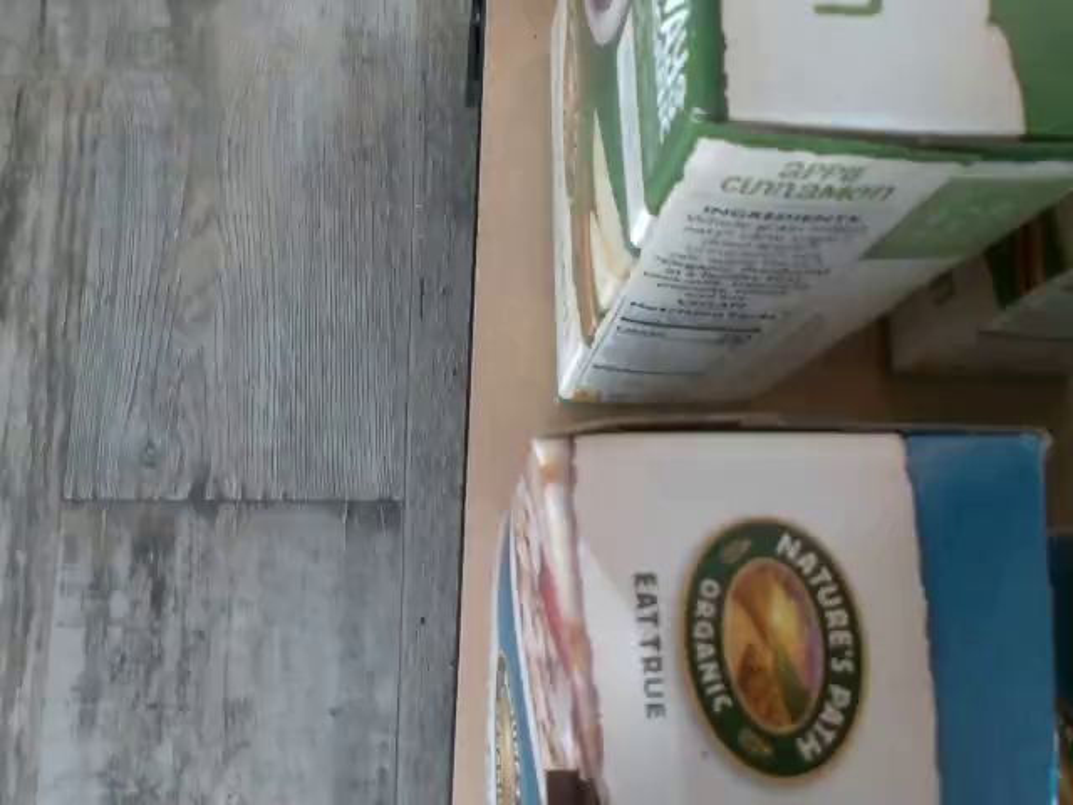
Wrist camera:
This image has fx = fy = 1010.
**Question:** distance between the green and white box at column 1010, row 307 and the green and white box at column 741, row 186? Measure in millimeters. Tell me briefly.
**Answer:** Around 145 millimeters.

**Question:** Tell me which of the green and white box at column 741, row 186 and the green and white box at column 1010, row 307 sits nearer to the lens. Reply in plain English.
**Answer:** Going with the green and white box at column 741, row 186.

